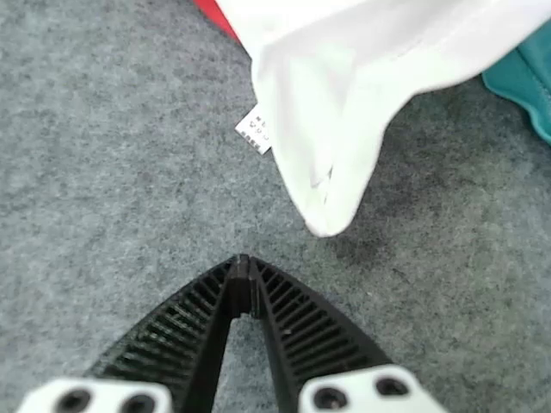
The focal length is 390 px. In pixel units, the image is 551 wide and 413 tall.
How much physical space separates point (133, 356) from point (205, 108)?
10.8 cm

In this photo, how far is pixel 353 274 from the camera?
155 millimetres

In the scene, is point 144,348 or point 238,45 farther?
point 238,45

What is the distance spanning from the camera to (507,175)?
0.537 feet

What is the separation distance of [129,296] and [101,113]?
3.02 inches

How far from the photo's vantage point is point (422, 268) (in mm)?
157

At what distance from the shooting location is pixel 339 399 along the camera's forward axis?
71 millimetres

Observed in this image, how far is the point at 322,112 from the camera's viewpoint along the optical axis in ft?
0.494

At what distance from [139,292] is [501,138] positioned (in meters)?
0.162

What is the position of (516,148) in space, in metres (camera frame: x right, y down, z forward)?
(0.102, -0.026, 0.166)

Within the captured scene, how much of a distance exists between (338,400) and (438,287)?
10.0cm

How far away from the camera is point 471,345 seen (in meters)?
0.152

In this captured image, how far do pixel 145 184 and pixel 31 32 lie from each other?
8.8 cm

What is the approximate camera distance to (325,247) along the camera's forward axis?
0.156 meters

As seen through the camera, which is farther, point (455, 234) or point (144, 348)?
point (455, 234)

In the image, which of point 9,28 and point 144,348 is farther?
point 9,28

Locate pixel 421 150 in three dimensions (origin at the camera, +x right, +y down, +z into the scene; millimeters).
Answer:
(62, -25, 166)

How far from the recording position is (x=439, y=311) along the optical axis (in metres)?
0.154

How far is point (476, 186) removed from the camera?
0.163 meters

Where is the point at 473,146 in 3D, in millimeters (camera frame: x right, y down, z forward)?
(85, -27, 166)

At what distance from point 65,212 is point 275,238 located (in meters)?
0.085
